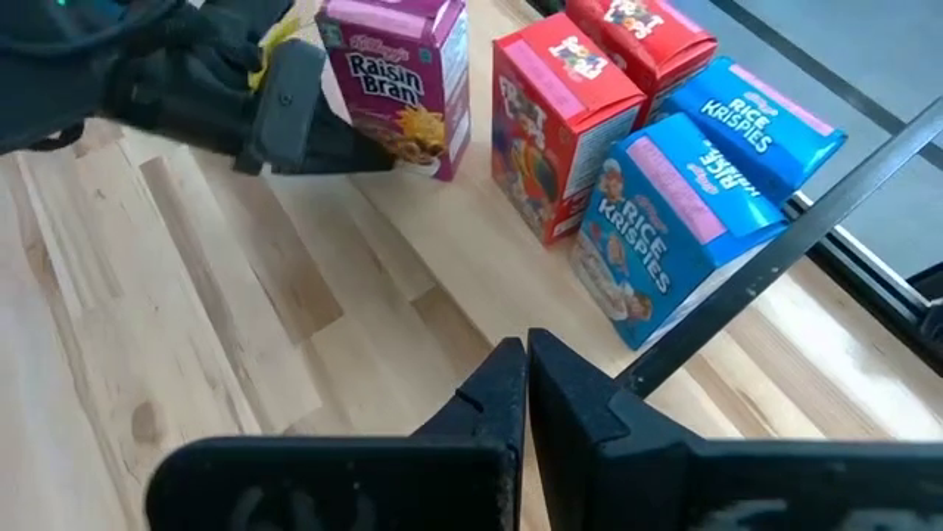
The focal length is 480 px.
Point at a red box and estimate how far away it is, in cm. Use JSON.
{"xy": [568, 101], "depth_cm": 22.7}
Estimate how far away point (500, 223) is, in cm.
33.9
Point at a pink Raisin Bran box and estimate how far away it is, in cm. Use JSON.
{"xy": [394, 42], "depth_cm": 24.7}
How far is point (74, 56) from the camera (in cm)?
16.6
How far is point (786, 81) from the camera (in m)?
1.603
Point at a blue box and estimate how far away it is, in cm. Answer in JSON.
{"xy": [679, 220], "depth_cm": 19.8}
